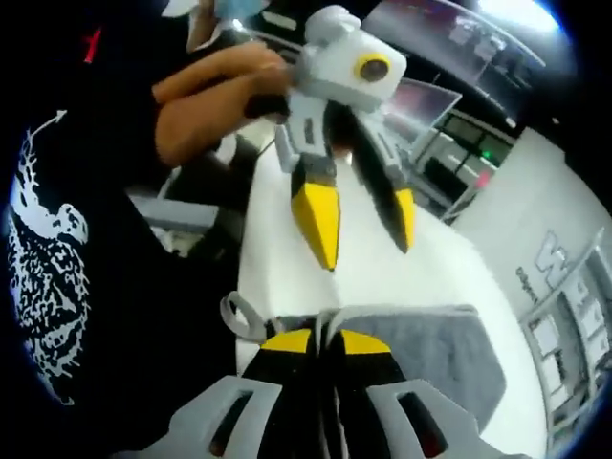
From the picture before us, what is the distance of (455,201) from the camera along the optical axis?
7.688 feet

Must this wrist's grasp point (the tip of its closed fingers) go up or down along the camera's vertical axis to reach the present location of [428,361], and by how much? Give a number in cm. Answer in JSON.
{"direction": "down", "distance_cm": 6.8}

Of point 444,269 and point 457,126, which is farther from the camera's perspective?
point 457,126

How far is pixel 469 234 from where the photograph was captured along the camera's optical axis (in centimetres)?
224.0

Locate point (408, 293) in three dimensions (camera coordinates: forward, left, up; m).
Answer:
(0.228, -0.113, -0.069)

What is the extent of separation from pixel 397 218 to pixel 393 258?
0.13 meters

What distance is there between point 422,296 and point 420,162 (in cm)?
434.1

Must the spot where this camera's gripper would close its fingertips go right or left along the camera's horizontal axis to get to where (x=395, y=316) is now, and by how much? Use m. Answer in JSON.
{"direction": "right", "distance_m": 0.067}

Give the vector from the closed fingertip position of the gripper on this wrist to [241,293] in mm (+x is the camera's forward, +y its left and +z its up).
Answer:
(2, 64, 17)

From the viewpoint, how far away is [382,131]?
170mm

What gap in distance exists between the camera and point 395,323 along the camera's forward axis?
0.17 metres

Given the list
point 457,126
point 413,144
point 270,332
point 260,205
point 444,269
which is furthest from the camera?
point 457,126

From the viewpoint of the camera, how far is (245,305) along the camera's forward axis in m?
0.12

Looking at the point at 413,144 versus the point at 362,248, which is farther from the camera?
the point at 413,144

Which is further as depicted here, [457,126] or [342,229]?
[457,126]

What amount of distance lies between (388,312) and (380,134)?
171 mm

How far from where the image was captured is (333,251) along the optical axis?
121 mm

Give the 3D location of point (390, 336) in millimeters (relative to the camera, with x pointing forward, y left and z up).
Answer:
(158, -65, -88)

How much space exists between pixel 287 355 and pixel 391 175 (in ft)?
0.50

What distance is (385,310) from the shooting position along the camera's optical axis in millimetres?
182

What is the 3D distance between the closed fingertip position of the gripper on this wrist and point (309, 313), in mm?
23

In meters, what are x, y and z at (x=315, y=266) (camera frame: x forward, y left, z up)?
(0.182, 0.002, -0.026)

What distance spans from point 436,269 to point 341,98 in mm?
336

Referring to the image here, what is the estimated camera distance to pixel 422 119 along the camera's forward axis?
0.44 metres

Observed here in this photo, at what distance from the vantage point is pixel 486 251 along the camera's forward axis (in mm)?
1995

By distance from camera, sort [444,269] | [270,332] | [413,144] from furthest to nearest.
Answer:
1. [413,144]
2. [444,269]
3. [270,332]

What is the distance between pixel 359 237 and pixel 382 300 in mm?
94
